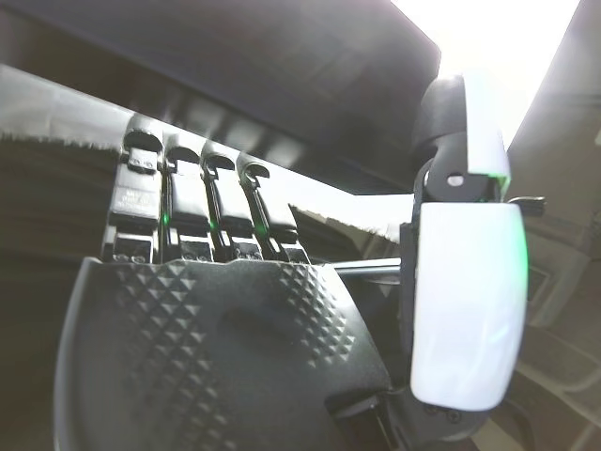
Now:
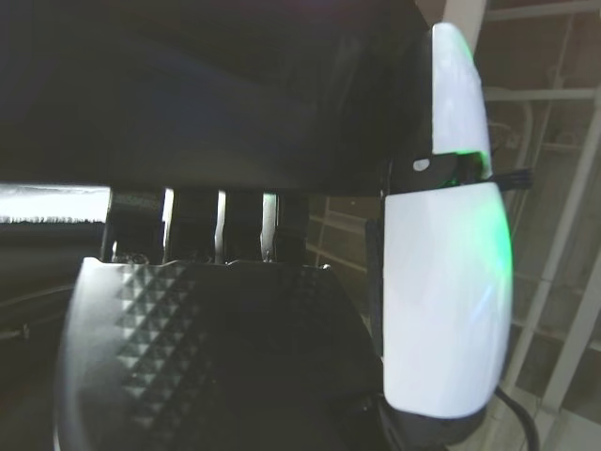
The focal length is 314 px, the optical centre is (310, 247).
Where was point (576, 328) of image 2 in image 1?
out of view
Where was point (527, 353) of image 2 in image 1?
out of view
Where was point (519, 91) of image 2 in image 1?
out of view
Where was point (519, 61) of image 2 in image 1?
out of view
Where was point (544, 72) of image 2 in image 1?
out of view
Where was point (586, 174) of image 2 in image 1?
out of view
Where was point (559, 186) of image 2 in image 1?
out of view
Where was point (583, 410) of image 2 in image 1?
out of view
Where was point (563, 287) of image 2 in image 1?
out of view
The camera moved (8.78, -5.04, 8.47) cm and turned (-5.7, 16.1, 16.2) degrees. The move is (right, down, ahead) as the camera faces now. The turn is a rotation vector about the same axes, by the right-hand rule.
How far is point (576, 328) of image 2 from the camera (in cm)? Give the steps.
In image 1: out of view, so can't triangulate
Depth by eye ~ 180.4 cm
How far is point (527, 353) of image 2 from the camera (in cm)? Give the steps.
In image 1: out of view, so can't triangulate
Depth by eye ~ 196.2 cm
